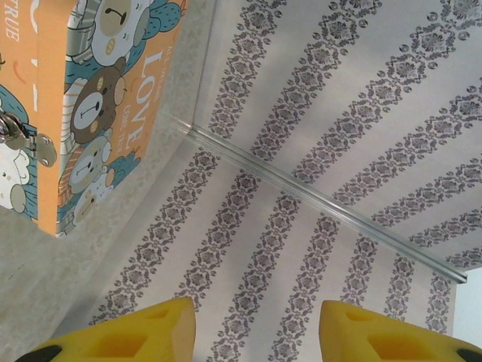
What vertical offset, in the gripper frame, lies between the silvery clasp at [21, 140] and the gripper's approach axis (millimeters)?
23 mm up
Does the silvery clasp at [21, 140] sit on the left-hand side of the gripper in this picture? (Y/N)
Y
